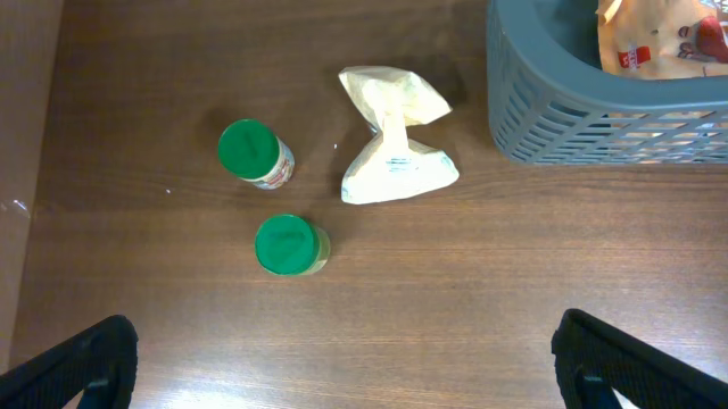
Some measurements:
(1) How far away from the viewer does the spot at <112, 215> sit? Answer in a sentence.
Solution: Relative to the camera, the spot at <112, 215> sits at a depth of 52.2cm.
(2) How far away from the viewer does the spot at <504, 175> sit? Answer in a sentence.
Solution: Relative to the camera, the spot at <504, 175> sits at a depth of 45.3cm.
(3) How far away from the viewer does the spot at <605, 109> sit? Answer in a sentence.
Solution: Relative to the camera, the spot at <605, 109> sits at a depth of 18.4cm.
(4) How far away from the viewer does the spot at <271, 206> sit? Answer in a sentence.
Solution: Relative to the camera, the spot at <271, 206> sits at a depth of 49.0cm.
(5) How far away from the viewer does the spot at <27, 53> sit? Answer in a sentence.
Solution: Relative to the camera, the spot at <27, 53> sits at a depth of 54.5cm.
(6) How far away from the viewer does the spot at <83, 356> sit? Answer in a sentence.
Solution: Relative to the camera, the spot at <83, 356> sits at a depth of 7.7cm.
